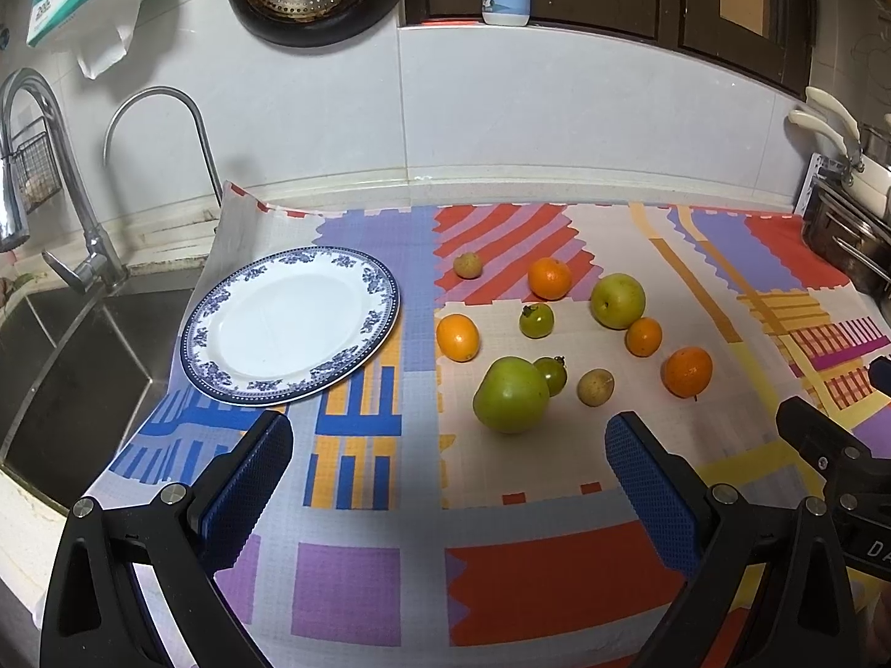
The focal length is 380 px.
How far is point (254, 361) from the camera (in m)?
0.299
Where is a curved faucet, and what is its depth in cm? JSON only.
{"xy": [156, 89], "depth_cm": 25.6}
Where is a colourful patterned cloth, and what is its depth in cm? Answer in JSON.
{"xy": [417, 548], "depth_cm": 18.7}
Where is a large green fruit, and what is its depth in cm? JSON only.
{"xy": [513, 392], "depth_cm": 22.5}
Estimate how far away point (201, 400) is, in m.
0.264
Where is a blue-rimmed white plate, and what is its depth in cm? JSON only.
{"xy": [293, 319], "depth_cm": 34.1}
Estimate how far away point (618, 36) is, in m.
0.405
